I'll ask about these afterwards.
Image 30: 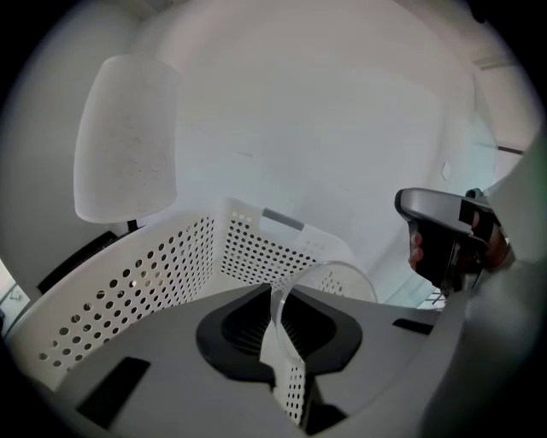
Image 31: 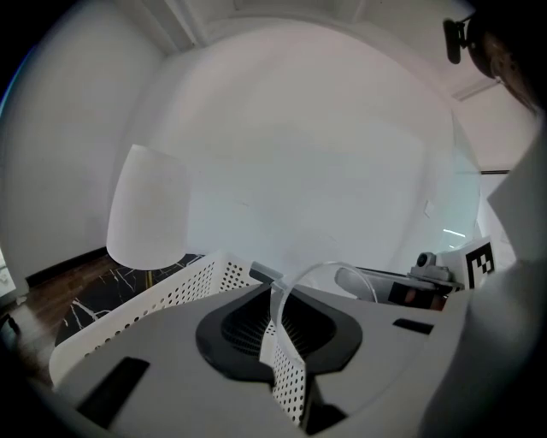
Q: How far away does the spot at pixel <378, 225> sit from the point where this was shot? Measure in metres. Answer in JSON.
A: {"value_m": 0.569}
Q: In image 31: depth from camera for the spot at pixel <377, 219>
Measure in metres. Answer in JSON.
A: {"value_m": 0.564}
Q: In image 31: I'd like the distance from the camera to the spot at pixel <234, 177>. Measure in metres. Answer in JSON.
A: {"value_m": 0.574}
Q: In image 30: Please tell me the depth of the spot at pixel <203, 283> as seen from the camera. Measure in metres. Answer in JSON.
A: {"value_m": 0.252}
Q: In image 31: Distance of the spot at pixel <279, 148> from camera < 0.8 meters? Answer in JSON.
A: {"value": true}
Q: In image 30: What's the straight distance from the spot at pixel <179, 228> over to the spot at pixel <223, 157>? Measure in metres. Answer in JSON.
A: {"value_m": 0.439}
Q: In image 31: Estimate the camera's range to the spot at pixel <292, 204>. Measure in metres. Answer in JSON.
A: {"value_m": 0.578}
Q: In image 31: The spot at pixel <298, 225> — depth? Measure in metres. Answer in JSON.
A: {"value_m": 0.592}
